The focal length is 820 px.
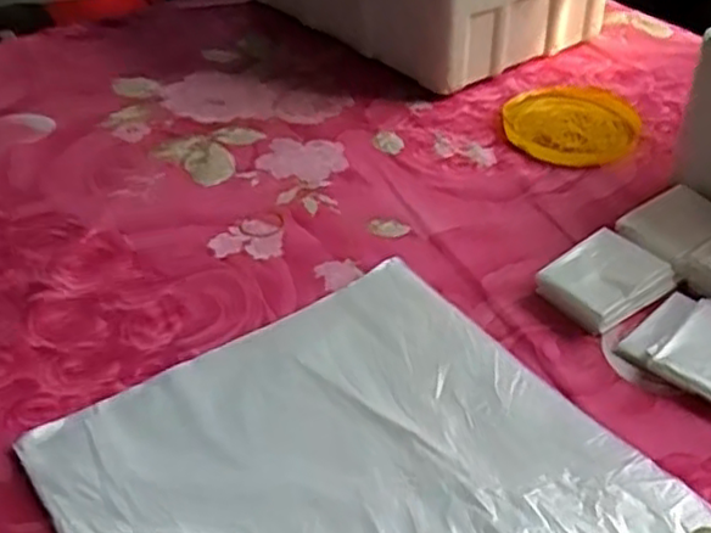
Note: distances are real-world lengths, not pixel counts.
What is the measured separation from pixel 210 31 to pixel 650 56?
1.749 feet

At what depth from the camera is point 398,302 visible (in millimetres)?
627

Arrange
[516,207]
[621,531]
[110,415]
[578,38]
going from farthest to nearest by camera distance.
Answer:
1. [578,38]
2. [516,207]
3. [110,415]
4. [621,531]

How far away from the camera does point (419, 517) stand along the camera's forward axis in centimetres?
49.1

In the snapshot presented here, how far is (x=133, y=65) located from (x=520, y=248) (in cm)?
55.0

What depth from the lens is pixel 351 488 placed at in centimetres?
51.5

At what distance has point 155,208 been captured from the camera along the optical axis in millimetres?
744

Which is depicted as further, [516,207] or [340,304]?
[516,207]

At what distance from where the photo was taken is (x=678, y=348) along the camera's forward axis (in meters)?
0.56

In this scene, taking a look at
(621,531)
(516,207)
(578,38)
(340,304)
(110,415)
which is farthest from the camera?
(578,38)

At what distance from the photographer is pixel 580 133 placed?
0.80 m

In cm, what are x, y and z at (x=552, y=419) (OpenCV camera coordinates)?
(12.8, 9.9, 52.9)

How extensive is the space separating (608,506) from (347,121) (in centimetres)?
49.7

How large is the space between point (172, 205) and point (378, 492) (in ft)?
1.17

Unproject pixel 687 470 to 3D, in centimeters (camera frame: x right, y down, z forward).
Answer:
(20.4, 12.5, 49.9)

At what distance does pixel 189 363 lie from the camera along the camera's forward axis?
0.58m

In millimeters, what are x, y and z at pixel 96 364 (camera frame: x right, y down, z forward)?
(-185, 70, 590)

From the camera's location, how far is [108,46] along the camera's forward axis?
0.98 meters

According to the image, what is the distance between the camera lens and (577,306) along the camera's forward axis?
60.0 cm

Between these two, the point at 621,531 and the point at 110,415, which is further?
the point at 110,415

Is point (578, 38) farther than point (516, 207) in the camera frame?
Yes

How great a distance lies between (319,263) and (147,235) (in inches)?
6.51

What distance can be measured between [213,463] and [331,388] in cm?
9.5
